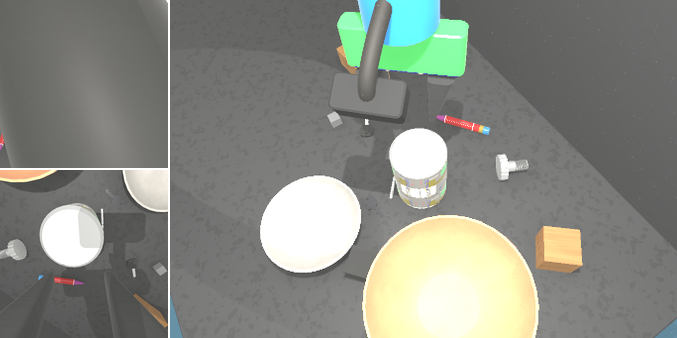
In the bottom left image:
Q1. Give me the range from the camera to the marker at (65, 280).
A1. 29.0 cm

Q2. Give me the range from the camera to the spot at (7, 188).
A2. 23.7 cm

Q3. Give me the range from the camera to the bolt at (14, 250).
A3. 23.9 cm

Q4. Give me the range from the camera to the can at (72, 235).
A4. 15.0 cm

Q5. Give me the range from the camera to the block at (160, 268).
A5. 26.3 cm

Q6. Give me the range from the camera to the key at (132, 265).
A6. 27.8 cm

